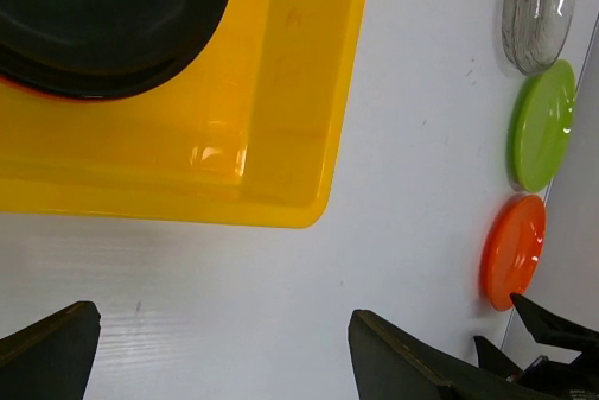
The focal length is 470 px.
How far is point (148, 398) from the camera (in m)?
0.287
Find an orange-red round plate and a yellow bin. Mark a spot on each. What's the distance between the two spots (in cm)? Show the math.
Orange-red round plate: pixel (517, 234), depth ≈ 57.4 cm
Yellow bin: pixel (233, 143), depth ≈ 27.8 cm
Gap in the image plane ≈ 35.1 cm
Depth gap = 57.4 - 27.8 = 29.6 cm
Distance = √(gap in the image plane² + depth gap²) = √(35.1² + 29.6²) = 45.9 cm
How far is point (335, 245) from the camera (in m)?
0.366
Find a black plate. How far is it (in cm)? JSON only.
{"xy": [77, 36], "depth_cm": 17.0}
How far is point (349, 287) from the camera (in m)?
0.393
